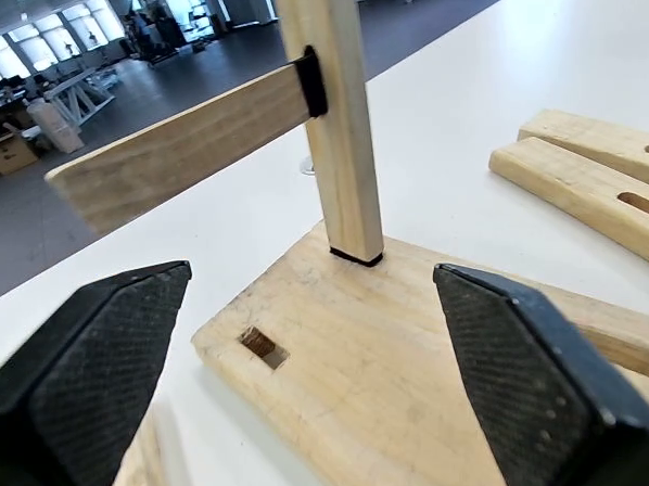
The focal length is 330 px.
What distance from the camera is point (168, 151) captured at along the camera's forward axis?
132 mm

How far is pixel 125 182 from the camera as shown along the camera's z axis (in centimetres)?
12.4

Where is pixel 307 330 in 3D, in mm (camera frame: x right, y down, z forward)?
(-10, 53, 198)

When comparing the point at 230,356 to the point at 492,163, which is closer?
the point at 230,356

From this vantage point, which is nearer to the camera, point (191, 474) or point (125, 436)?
point (125, 436)

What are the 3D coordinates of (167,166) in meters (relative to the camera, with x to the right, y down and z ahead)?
(-0.063, -0.031, 0.133)

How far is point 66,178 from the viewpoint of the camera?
111 millimetres

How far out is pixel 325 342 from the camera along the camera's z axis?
18.7 centimetres

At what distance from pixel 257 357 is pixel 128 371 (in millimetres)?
134

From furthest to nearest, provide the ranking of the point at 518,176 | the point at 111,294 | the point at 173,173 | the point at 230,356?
1. the point at 518,176
2. the point at 230,356
3. the point at 173,173
4. the point at 111,294

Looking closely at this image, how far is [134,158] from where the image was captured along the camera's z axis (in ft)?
0.41

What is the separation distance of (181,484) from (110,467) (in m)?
0.15

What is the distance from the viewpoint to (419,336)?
17.6 centimetres

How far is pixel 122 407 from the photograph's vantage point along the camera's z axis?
0.06 m

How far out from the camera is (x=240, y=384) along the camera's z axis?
182mm

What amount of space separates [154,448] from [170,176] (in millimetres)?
162

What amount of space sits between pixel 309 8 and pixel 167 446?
9.90 inches

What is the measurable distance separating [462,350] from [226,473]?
15.8 centimetres

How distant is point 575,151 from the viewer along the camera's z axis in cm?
27.5

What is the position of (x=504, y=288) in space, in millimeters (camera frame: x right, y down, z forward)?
(38, 9, 69)

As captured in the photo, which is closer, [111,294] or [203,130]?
[111,294]

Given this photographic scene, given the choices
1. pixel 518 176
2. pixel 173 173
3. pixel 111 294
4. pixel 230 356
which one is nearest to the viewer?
pixel 111 294

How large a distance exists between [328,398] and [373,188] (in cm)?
12.3
